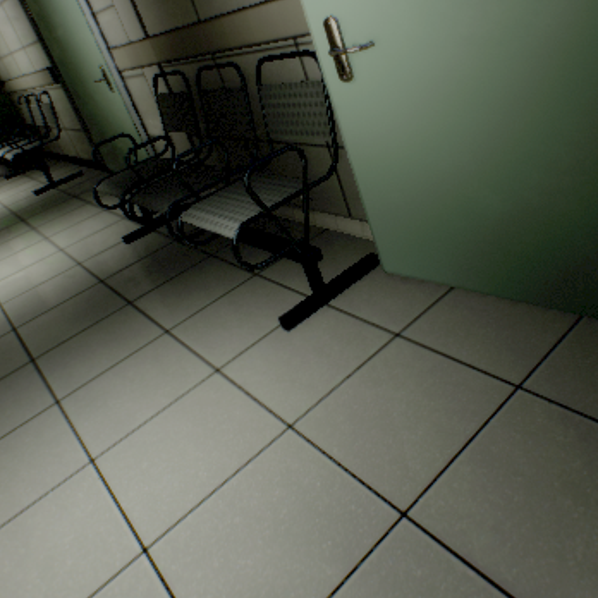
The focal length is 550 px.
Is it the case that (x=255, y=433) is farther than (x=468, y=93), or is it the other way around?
(x=255, y=433)

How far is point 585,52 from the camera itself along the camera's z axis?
122 cm

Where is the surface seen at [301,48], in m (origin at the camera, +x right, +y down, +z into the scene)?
(0.01, -1.11, 2.30)

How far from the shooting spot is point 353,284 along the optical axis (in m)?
2.40

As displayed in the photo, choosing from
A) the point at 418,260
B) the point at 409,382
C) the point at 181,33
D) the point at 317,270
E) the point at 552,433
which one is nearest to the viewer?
the point at 552,433

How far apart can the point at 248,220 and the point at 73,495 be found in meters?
1.06

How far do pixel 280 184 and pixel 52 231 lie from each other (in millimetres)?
3037

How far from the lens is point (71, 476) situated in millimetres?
1995

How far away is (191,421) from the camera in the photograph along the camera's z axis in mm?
2010

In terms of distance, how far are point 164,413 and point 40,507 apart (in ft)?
1.46

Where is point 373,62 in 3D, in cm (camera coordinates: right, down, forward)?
(25, -78, 171)

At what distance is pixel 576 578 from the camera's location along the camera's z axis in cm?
117

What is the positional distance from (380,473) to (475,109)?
1065mm

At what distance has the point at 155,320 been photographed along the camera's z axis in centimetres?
273

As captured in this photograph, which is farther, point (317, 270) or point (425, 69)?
point (317, 270)

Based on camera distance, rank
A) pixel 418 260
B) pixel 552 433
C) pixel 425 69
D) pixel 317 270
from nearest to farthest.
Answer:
1. pixel 552 433
2. pixel 425 69
3. pixel 418 260
4. pixel 317 270

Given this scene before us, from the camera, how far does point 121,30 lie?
12.3ft

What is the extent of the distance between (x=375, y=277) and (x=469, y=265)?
0.53 metres

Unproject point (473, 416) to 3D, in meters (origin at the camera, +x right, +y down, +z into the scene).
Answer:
(0.50, 0.32, 1.59)

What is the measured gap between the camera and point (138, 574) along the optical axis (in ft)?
5.17

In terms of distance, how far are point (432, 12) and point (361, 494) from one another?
1.34 m

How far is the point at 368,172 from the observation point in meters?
2.04

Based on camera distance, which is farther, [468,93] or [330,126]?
[330,126]
